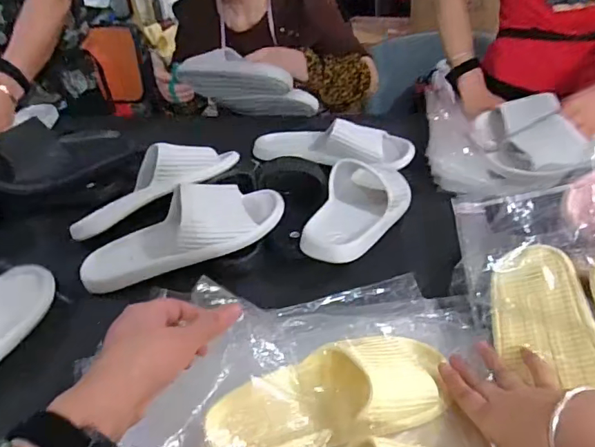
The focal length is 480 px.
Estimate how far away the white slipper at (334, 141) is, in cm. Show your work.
Opposite edges: (254, 141), (415, 150)
Physical size across the view ≈ 28.5 cm
Size in pixels = √((415 - 254)² + (150 - 141)²) = 161 px
Depth = focal length · physical size / size in pixels = 480 · 28.5 / 161 = 85.0 cm
